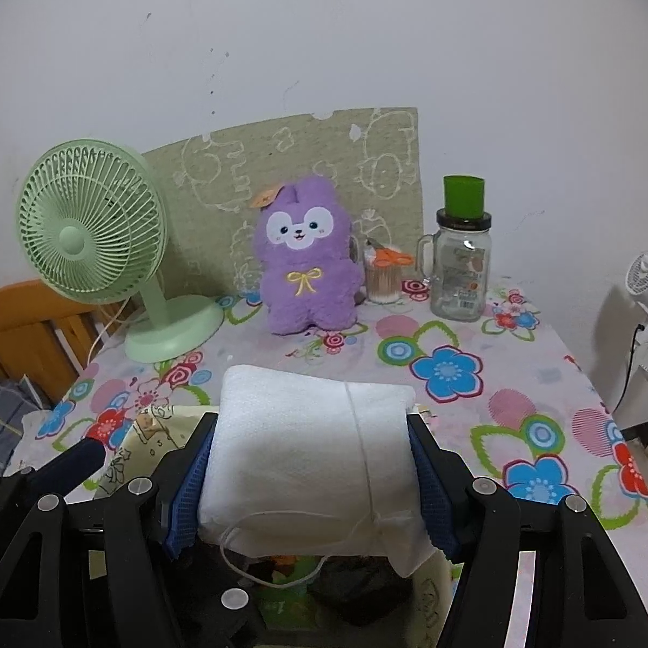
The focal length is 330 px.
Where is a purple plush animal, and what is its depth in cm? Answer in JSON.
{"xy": [304, 268], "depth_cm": 41.4}
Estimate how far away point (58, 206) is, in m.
0.272
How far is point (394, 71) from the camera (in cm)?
35.5
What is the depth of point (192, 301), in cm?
52.8
